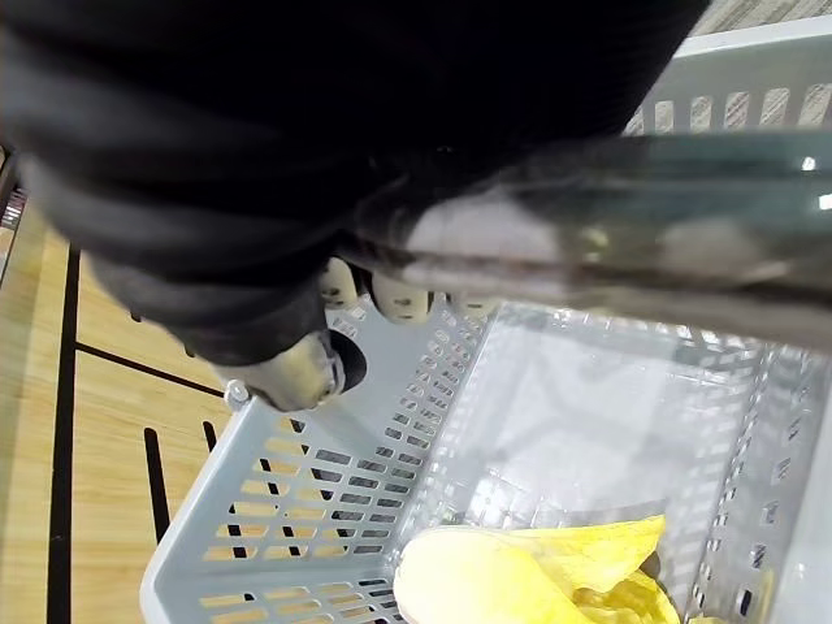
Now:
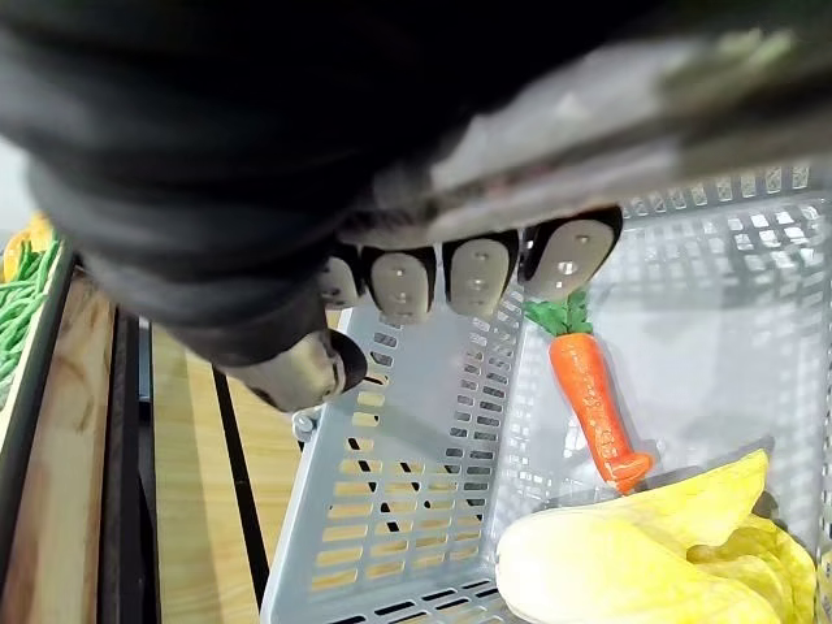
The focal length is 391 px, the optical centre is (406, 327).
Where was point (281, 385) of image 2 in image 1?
on the gripper
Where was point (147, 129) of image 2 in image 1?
on the gripper
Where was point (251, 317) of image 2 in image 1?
on the gripper
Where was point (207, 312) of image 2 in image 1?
on the gripper
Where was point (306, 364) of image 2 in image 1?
on the gripper
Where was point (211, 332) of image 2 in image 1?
on the gripper
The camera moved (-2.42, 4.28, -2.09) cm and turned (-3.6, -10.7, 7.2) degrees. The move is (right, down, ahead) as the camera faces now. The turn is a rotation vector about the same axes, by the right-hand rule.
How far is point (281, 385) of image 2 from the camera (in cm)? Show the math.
Same point in image 1: it moves with the camera, so can't triangulate
Depth ≈ 9.4 cm
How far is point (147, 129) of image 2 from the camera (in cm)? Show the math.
Same point in image 1: it moves with the camera, so can't triangulate
Depth ≈ 4.4 cm
